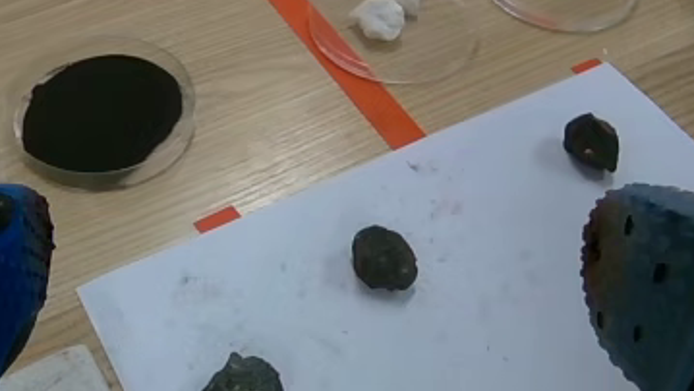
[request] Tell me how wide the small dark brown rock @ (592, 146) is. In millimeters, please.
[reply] 27
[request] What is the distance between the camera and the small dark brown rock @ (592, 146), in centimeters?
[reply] 34.8
